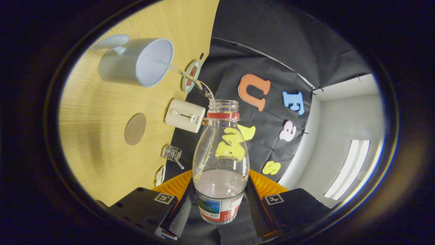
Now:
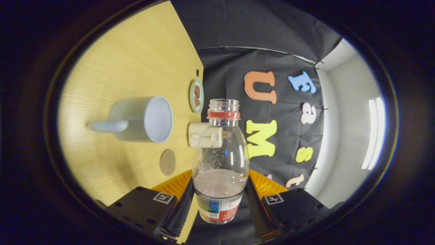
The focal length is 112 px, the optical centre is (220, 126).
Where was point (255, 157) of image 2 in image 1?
hidden
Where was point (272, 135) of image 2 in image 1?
[247, 140]
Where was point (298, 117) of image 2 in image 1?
[278, 131]
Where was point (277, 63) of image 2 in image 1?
[278, 75]
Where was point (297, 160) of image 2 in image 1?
[264, 171]
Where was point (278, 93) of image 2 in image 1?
[267, 103]
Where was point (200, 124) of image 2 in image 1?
[184, 103]
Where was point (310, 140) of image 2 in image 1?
[281, 156]
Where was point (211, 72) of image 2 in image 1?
[213, 61]
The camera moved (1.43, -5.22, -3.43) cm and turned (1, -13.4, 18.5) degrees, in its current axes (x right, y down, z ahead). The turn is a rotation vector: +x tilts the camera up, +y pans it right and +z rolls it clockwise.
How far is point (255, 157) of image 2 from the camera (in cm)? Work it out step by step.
Same point in image 1: hidden, so can't triangulate
Estimated depth ~ 88.9 cm
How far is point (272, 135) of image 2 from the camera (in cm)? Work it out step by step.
Same point in image 1: (247, 140)
Lens distortion: small
Corrected for the turn = (247, 140) rotated by (-1, 13.4, -18.5) degrees = (280, 129)
Parallax in x = 280 - 272 = 8 px, too small to triangulate
Estimated depth ~ 89.1 cm
